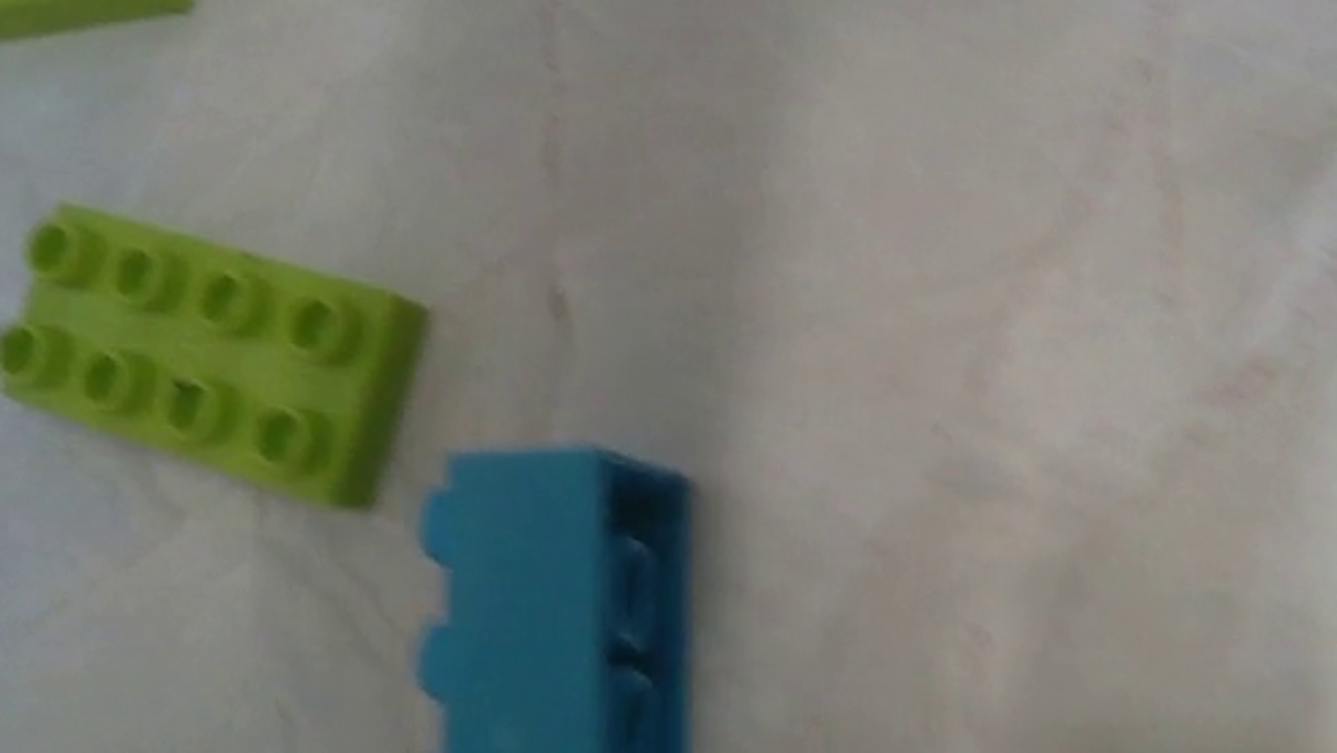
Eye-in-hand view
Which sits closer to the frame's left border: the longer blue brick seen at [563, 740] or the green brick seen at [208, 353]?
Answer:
the green brick
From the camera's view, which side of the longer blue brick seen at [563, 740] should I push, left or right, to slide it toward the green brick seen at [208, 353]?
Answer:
right
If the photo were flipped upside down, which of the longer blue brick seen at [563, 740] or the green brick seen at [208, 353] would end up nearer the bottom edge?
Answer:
the green brick
